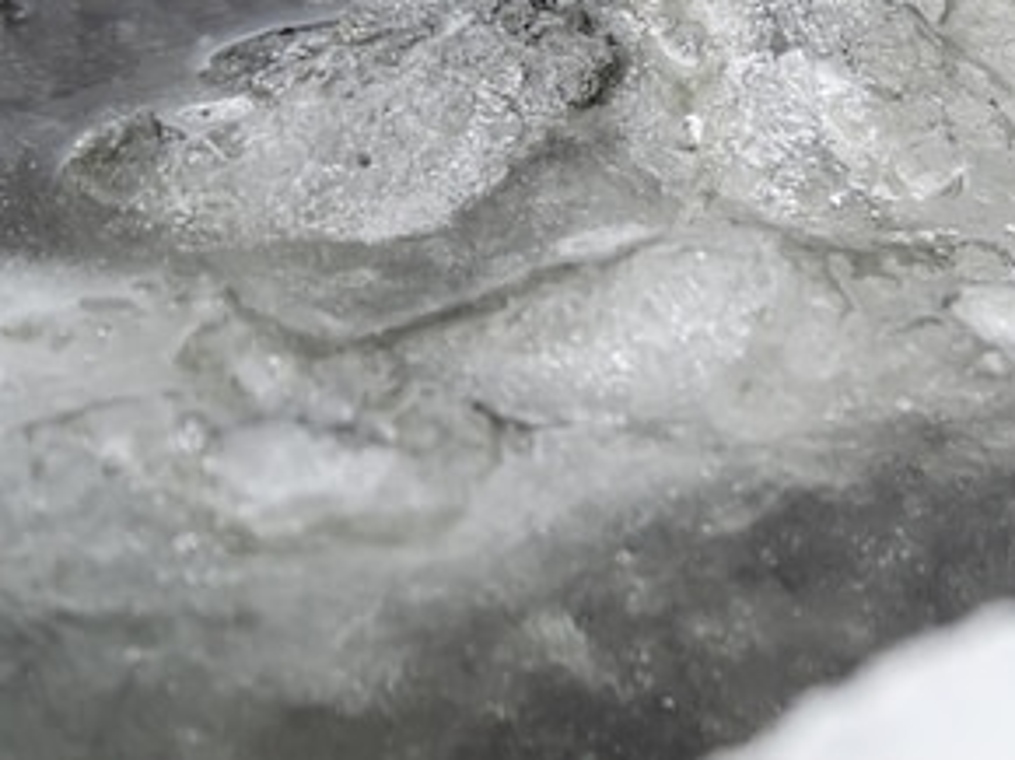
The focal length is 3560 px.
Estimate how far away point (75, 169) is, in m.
1.068
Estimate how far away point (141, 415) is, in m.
0.996
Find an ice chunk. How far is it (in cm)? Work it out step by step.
Position in the image: (358, 120)
Edges: (85, 197), (603, 43)
Apparent size = sqrt((603 - 85)^2 + (197 - 43)^2) = 540 px
Actual size: about 16.4 cm
Distance from the camera = focal length * actual size / apparent size = 3560 * 16.4 / 540 = 108.1 cm
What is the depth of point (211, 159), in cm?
106.9
